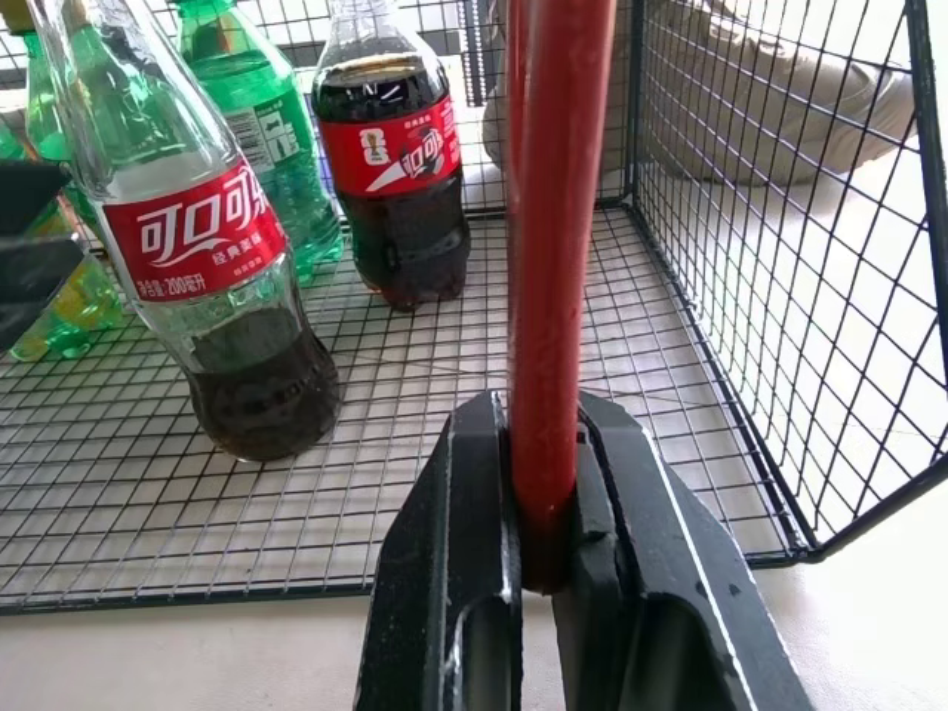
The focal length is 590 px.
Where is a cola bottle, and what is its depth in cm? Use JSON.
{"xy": [382, 110], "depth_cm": 24.2}
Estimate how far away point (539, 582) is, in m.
0.07
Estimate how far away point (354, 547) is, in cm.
20.0
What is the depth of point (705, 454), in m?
0.21
